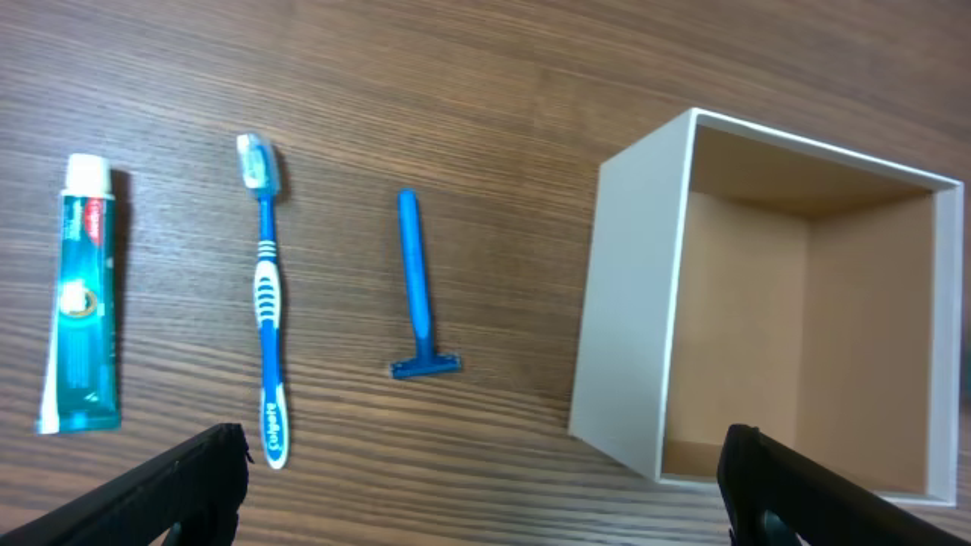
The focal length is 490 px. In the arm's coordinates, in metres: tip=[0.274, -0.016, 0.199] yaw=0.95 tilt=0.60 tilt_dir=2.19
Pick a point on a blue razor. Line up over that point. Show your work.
Blue razor: at (430, 363)
Where the gripper would land: (407, 365)
Error right in the image ≈ 0.014 m
Error up in the image ≈ 0.001 m
Image right, in the arm's axes = (cos(yaw), sin(yaw)) = (cos(0.95), sin(0.95)) = (0.582, 0.813)
Image up, in the arm's axes = (-sin(yaw), cos(yaw)) = (-0.813, 0.582)
Move = error right × image right + error up × image up = 0.014 × (0.582, 0.813) + 0.001 × (-0.813, 0.582) = (0.007, 0.012) m
New position = tip + move = (0.274, -0.016) + (0.007, 0.012) = (0.281, -0.004) m
Length of the move = √(0.007² + 0.012²) = 0.014 m
Already lined up (within 0.02 m)? 0.014 < 0.02, so yes
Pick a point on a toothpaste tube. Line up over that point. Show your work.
Toothpaste tube: at (79, 399)
Where the gripper would land: (407, 365)
Error right in the image ≈ -0.169 m
Error up in the image ≈ -0.016 m
Image right, in the arm's axes = (cos(yaw), sin(yaw)) = (cos(0.95), sin(0.95)) = (0.582, 0.813)
Image up, in the arm's axes = (-sin(yaw), cos(yaw)) = (-0.813, 0.582)
Move = error right × image right + error up × image up = -0.169 × (0.582, 0.813) + (-0.016) × (-0.813, 0.582) = (-0.085, -0.147) m
New position = tip + move = (0.274, -0.016) + (-0.085, -0.147) = (0.189, -0.163) m
Length of the move = √((-0.085)² + (-0.147)²) = 0.170 m
Already lined up (within 0.02 m)? 0.170 ≥ 0.02, so no
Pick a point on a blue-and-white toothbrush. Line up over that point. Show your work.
Blue-and-white toothbrush: at (254, 149)
Where the gripper would land: (407, 365)
Error right in the image ≈ -0.090 m
Error up in the image ≈ 0.120 m
Image right, in the arm's axes = (cos(yaw), sin(yaw)) = (cos(0.95), sin(0.95)) = (0.582, 0.813)
Image up, in the arm's axes = (-sin(yaw), cos(yaw)) = (-0.813, 0.582)
Move = error right × image right + error up × image up = -0.090 × (0.582, 0.813) + 0.120 × (-0.813, 0.582) = (-0.150, -0.003) m
New position = tip + move = (0.274, -0.016) + (-0.150, -0.003) = (0.124, -0.019) m
Length of the move = √((-0.150)² + (-0.003)²) = 0.150 m
Already lined up (within 0.02 m)? 0.150 ≥ 0.02, so no
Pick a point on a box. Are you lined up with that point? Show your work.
Box: at (774, 301)
Where the gripper would land: (407, 365)
Error right in the image ≈ 0.274 m
Error up in the image ≈ 0.045 m
Image right, in the arm's axes = (cos(yaw), sin(yaw)) = (cos(0.95), sin(0.95)) = (0.582, 0.813)
Image up, in the arm's axes = (-sin(yaw), cos(yaw)) = (-0.813, 0.582)
Move = error right × image right + error up × image up = 0.274 × (0.582, 0.813) + 0.045 × (-0.813, 0.582) = (0.123, 0.249) m
New position = tip + move = (0.274, -0.016) + (0.123, 0.249) = (0.397, 0.233) m
Length of the move = √(0.123² + 0.249²) = 0.278 m
Lined up (within 0.02 m)? 0.278 ≥ 0.02, so no
